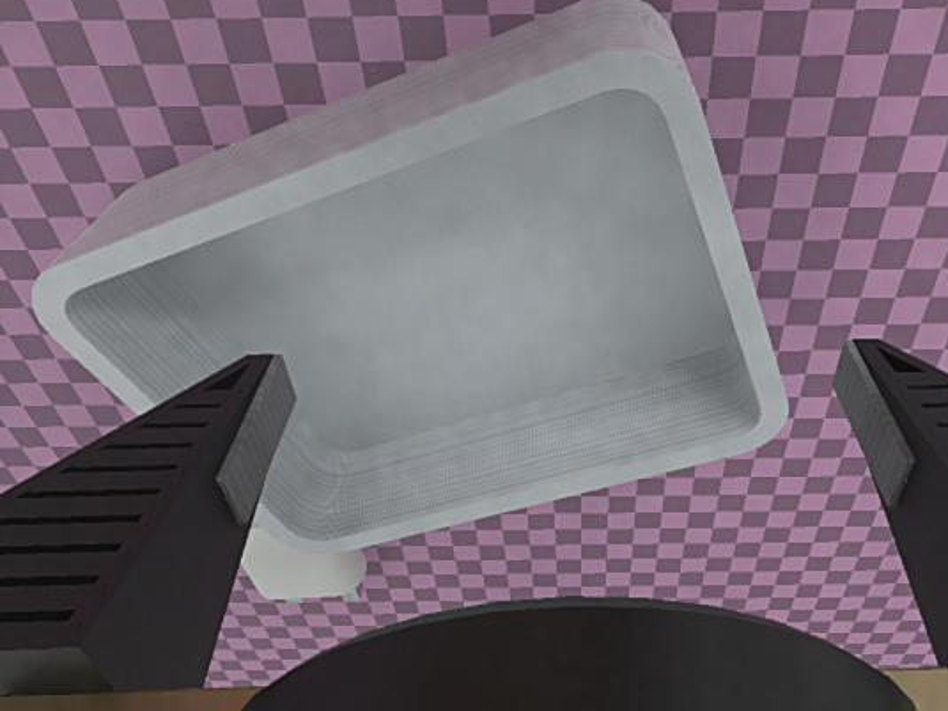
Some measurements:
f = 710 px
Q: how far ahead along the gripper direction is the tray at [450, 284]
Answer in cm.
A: 7 centimetres
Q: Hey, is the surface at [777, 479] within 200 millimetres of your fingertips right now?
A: yes
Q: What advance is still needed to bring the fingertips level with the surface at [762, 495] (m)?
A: 0.07 metres
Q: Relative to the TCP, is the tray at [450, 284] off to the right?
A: no
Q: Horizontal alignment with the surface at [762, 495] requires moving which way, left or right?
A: right
